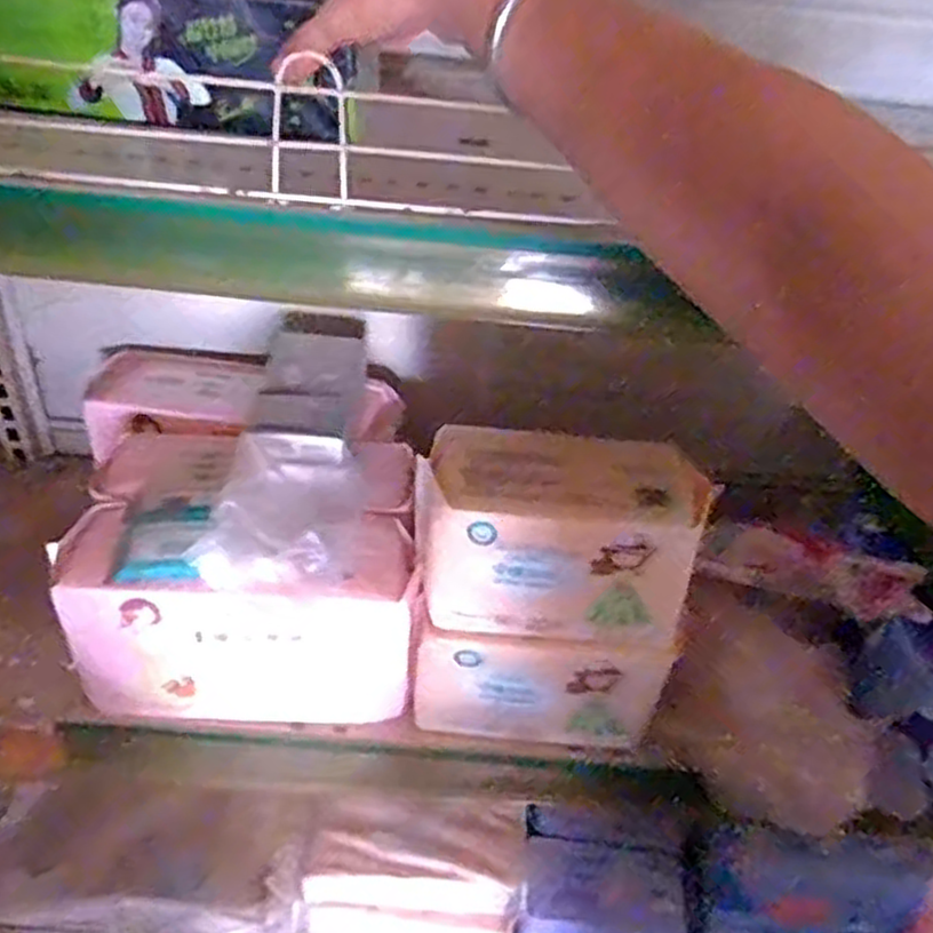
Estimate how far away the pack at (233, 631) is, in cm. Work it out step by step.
Endpoints: (51, 599), (413, 618)
Real size ≈ 26.0 cm
Size in pixels = √((413 − 51)² + (618 − 599)²) = 362 px
Focal length ≈ 870 px
Distance = focal length × real size / size in pixels = 870 × 26.0 / 362 = 62.5 cm
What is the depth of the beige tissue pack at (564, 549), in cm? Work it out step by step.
Endpoints: (414, 499), (715, 499)
Real size ≈ 19.6 cm
Size in pixels = 715 − 414 = 301 px
Distance = focal length × real size / size in pixels = 870 × 19.6 / 301 = 56.7 cm
